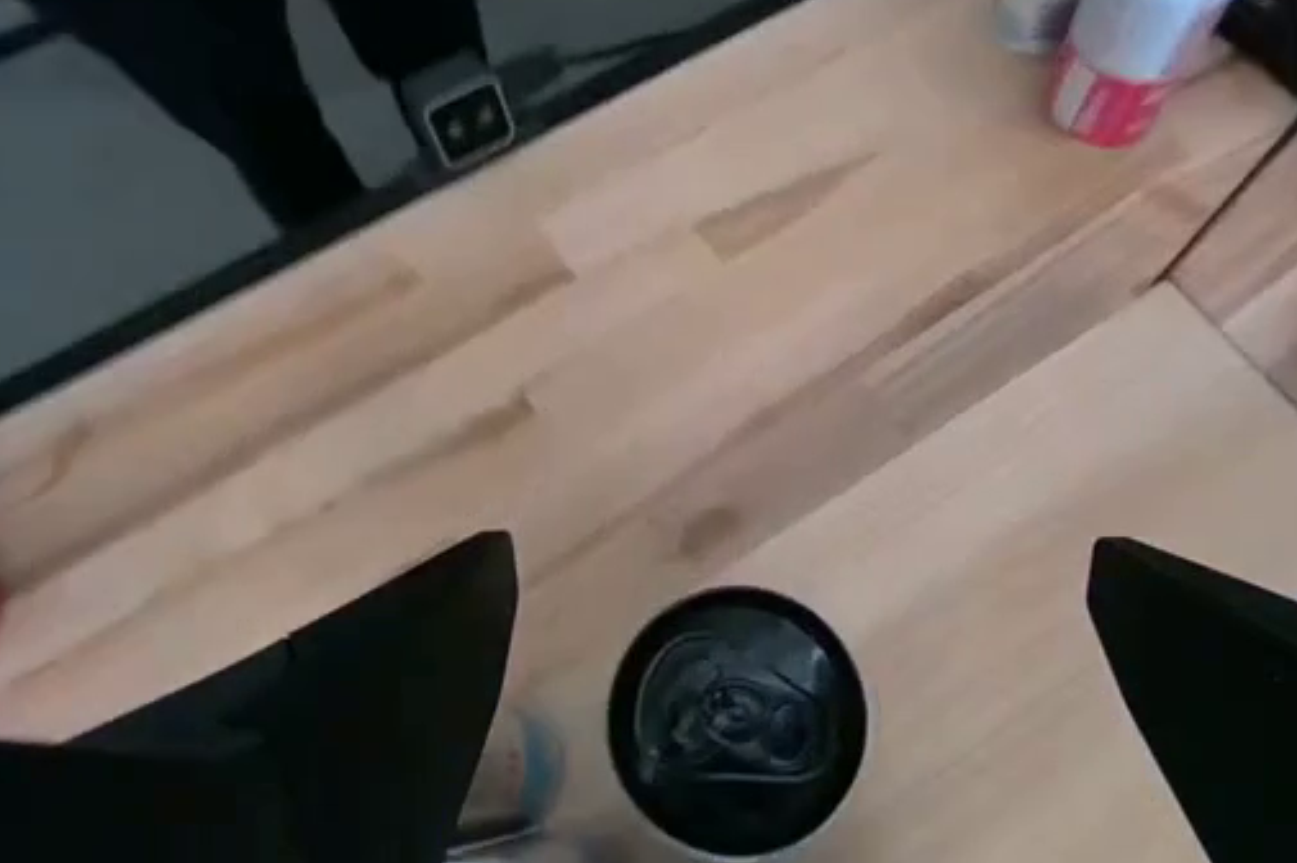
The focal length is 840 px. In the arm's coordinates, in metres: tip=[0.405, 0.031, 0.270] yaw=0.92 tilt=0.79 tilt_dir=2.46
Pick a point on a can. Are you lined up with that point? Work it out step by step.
Can: pixel (1154, 1)
Spot straight below the gripper: (779, 658)
Offset right in the image ≈ 0.189 m
Offset up in the image ≈ 0.320 m
Image right, in the arm's axes = (cos(yaw), sin(yaw)) = (cos(0.92), sin(0.92)) = (0.606, 0.796)
Image up, in the arm's axes = (-sin(yaw), cos(yaw)) = (-0.796, 0.606)
Move = offset right × image right + offset up × image up = 0.189 × (0.606, 0.796) + 0.320 × (-0.796, 0.606) = (-0.140, 0.344) m
Target = tip + move = (0.405, 0.031) + (-0.140, 0.344) = (0.265, 0.375) m
Distance to move = √((-0.140)² + 0.344²) = 0.371 m
Lined up (within 0.02 m)? 0.371 ≥ 0.02, so no
